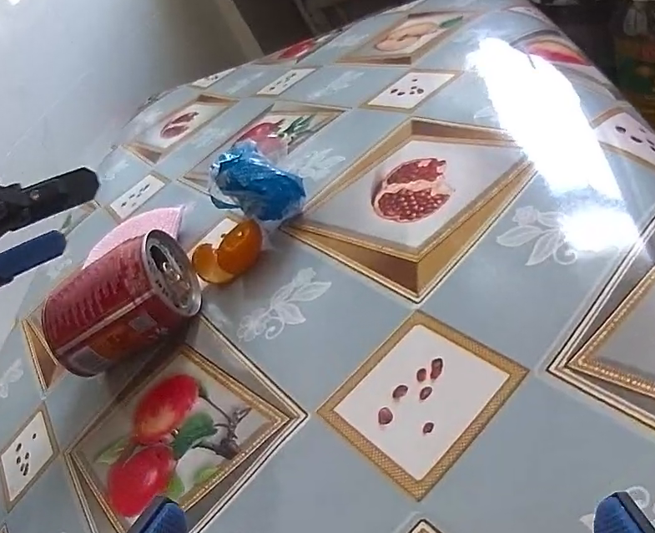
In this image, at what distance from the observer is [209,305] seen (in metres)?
0.321

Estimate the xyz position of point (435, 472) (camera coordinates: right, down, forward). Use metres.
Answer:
(0.040, 0.076, 0.178)

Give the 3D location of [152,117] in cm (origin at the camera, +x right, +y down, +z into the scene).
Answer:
(-25.2, -21.9, 68.6)

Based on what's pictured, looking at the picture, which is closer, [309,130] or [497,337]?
[497,337]

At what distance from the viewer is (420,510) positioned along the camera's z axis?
0.557 ft

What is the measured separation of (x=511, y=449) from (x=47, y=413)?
0.325m

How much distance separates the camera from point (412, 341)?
0.744 ft

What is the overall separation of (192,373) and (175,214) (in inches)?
6.27

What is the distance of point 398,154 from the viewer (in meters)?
0.346

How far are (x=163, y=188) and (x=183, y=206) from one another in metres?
0.070

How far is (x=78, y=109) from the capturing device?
0.674 m

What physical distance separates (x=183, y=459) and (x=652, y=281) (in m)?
0.237

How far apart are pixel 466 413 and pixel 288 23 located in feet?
4.817

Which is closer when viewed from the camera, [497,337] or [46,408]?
[497,337]

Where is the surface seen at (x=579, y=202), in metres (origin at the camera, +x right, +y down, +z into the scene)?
(0.125, -0.036, 0.236)

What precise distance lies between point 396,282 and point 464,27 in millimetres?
343

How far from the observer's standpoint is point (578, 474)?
14.9 cm

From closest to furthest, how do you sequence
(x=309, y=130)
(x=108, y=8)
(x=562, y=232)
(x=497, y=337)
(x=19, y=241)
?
(x=497, y=337) → (x=562, y=232) → (x=309, y=130) → (x=19, y=241) → (x=108, y=8)

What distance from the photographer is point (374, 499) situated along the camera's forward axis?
18.2 centimetres

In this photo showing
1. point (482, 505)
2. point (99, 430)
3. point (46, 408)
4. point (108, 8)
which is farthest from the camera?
point (108, 8)

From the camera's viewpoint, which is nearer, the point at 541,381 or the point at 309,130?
the point at 541,381

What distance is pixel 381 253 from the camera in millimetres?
279

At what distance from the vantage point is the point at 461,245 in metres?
0.255
